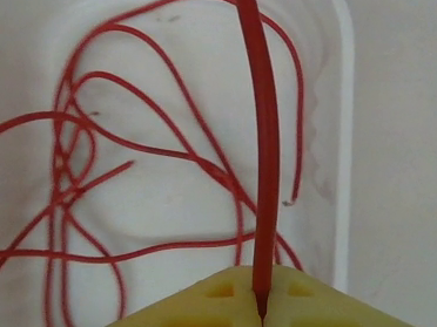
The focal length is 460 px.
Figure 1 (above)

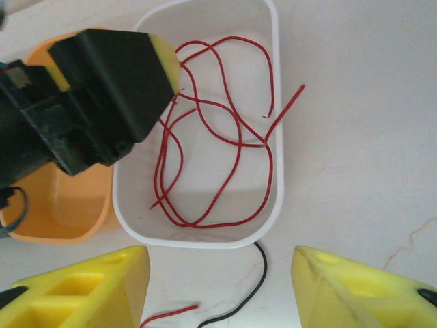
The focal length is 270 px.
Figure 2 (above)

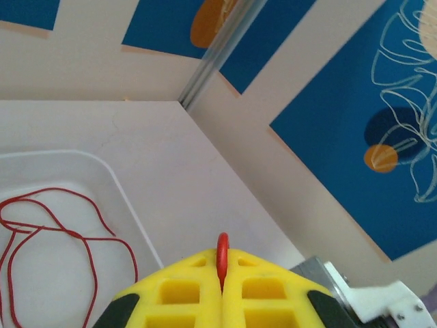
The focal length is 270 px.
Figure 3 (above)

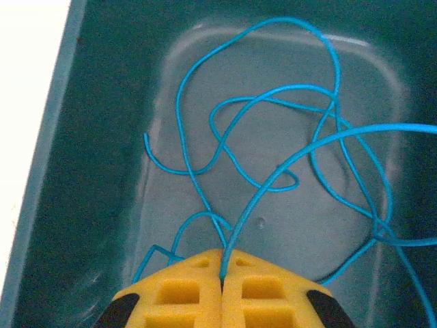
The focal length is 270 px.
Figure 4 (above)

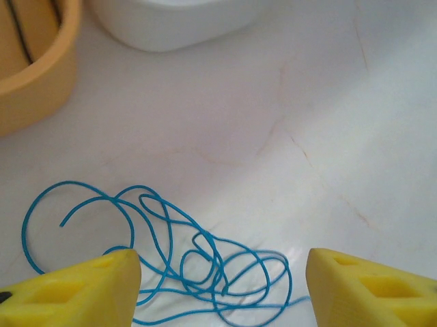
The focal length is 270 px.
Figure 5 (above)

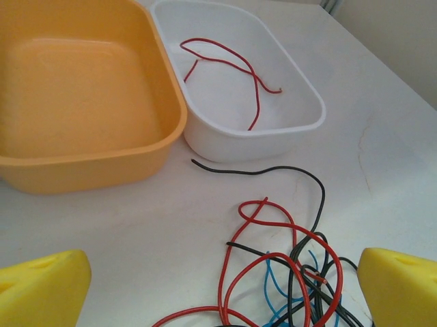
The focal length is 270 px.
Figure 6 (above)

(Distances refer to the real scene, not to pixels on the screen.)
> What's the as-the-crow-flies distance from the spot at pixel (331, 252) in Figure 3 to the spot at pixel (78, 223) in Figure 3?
571 mm
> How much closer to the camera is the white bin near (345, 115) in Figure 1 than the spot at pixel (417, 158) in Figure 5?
87 mm
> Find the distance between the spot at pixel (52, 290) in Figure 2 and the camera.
64 mm
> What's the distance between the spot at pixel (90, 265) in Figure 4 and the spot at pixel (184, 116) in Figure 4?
86 mm
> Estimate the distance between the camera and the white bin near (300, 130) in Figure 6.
266 mm
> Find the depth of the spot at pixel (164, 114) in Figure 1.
243 mm
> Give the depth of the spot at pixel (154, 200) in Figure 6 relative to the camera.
249 mm
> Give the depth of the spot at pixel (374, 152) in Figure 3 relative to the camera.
569 mm
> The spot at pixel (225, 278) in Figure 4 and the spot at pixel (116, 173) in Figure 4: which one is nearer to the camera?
the spot at pixel (225, 278) in Figure 4
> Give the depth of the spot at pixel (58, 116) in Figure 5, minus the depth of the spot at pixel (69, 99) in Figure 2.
41 mm
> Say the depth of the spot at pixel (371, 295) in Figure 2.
71 mm
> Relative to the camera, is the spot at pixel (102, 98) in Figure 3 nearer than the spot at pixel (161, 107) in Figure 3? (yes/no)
yes
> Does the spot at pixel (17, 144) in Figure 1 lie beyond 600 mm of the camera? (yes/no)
no
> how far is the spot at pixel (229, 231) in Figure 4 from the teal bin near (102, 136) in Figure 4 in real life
78 mm
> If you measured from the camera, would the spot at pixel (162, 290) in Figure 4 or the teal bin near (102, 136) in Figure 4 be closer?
the spot at pixel (162, 290) in Figure 4
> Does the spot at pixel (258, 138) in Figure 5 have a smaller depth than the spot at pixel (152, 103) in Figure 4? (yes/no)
no
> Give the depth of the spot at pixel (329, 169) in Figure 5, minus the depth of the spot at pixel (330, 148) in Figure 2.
-36 mm
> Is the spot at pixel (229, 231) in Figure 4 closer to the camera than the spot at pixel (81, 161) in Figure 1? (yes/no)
yes
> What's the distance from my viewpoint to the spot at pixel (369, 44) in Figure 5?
280 mm
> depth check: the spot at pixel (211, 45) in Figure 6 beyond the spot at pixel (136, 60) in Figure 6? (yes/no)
yes
